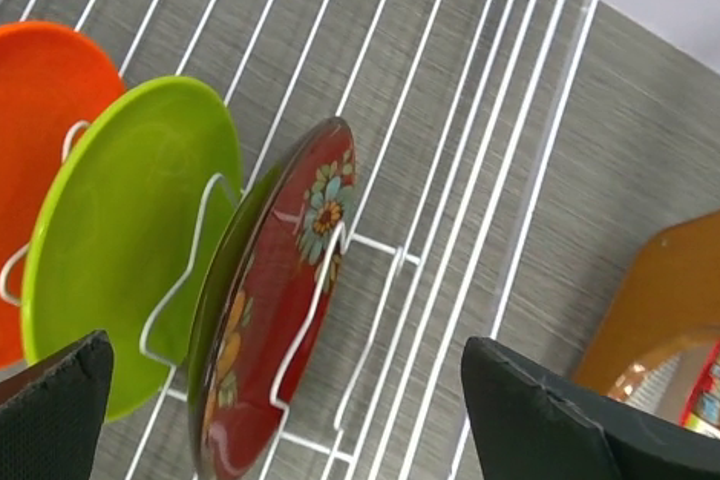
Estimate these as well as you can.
How far is the dish rack at column 435, row 28 from the end of the gripper fingers?
Looks like 29.4 centimetres.
Tell the distance of the fingers tips to the lime green plate at column 112, row 233.
It's 11.2 centimetres.
Tell me the gap between the fingertips and the dark red floral plate at column 279, row 235.
Around 8.4 centimetres to the dark red floral plate at column 279, row 235.
